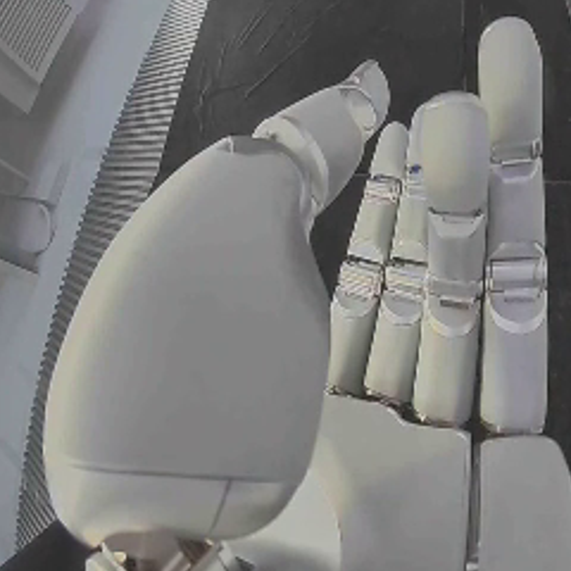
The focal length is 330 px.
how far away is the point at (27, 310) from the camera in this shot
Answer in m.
Looks like 1.226 m.
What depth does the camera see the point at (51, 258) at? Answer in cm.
123.3 cm, roughly.
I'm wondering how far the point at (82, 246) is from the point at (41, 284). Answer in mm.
They're about 292 mm apart.
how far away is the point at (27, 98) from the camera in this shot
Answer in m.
The depth is 1.318 m.
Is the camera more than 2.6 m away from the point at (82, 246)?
No.
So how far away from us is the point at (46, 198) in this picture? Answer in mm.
Somewhere near 1346 mm.
